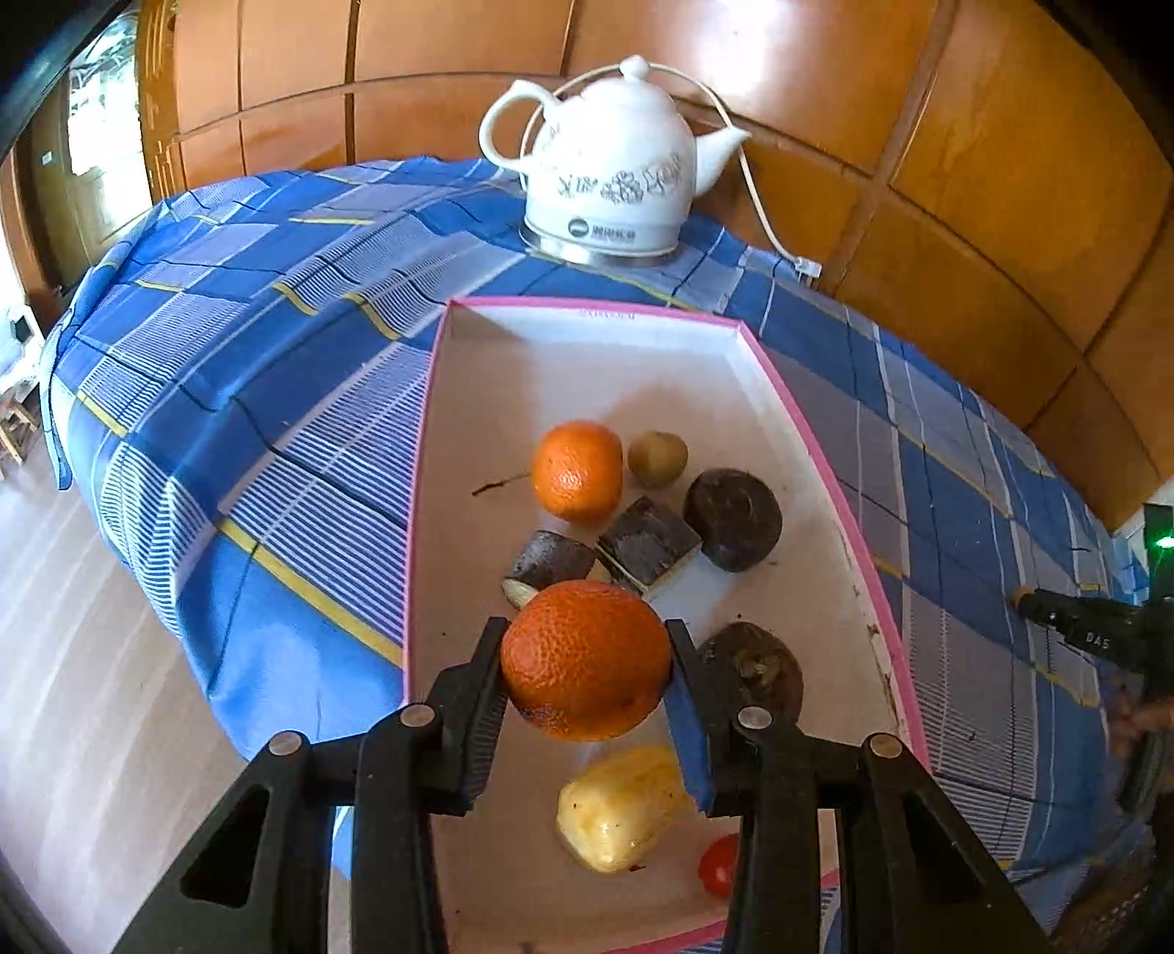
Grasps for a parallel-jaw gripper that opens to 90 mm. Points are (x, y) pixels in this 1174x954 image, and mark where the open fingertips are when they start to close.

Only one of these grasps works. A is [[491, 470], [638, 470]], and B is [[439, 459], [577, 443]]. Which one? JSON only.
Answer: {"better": "A", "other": "slips"}

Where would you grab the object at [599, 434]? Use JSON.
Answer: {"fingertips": [[495, 498], [641, 495]]}

